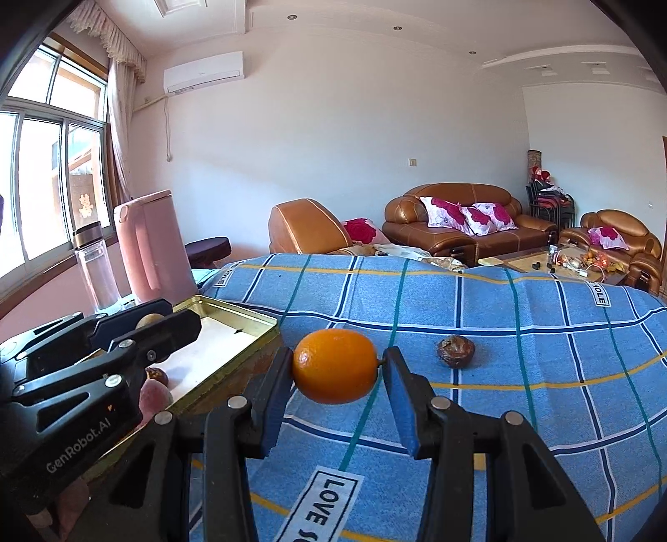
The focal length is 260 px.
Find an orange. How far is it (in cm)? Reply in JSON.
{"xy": [334, 366], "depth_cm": 10.1}
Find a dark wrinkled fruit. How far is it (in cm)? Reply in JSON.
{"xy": [455, 351], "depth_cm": 23.8}
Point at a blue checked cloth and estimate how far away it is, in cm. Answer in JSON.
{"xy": [520, 375], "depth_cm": 20.5}
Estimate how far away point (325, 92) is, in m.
2.02
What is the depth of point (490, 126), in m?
2.60
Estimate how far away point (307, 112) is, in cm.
206.8
